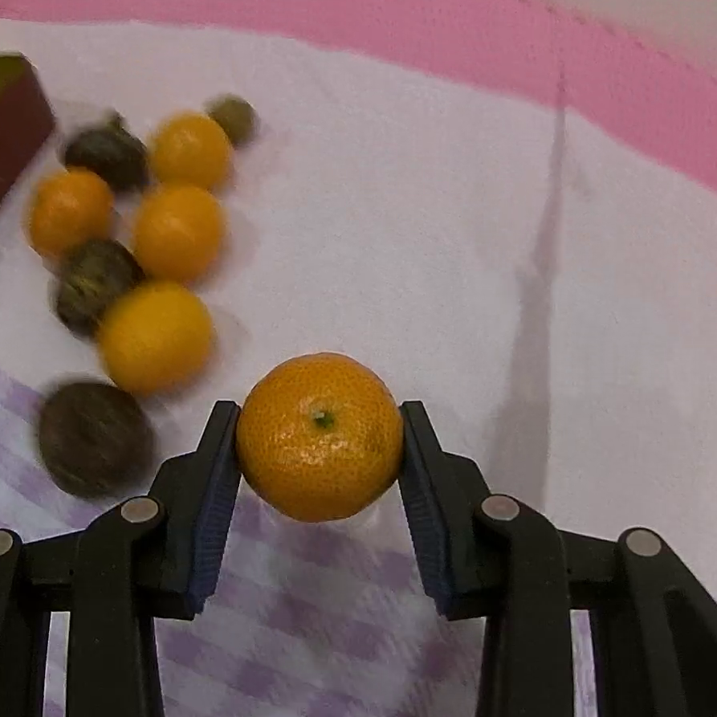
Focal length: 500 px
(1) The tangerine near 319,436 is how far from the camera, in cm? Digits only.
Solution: 9.8
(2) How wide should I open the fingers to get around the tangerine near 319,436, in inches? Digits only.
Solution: 1.5
